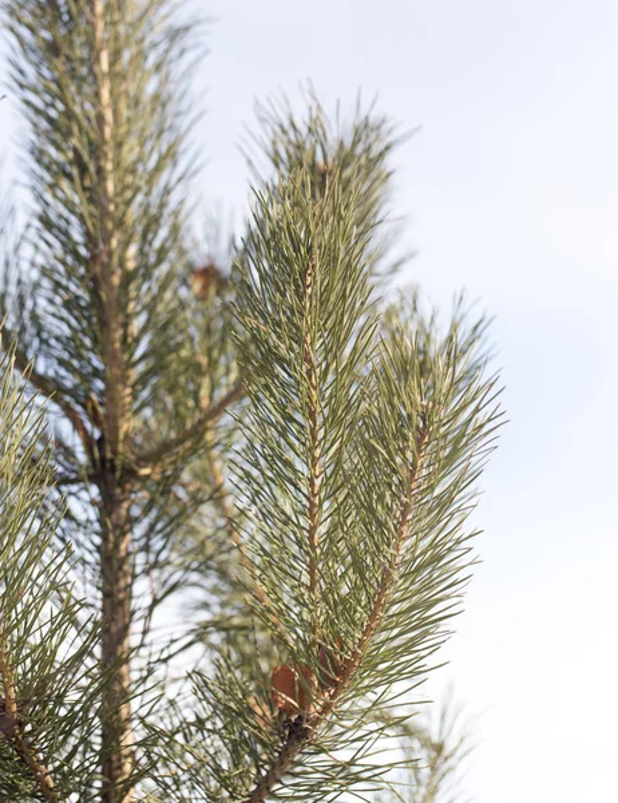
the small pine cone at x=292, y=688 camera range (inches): 42.0
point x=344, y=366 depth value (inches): 40.6
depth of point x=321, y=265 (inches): 40.2
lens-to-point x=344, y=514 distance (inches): 40.8
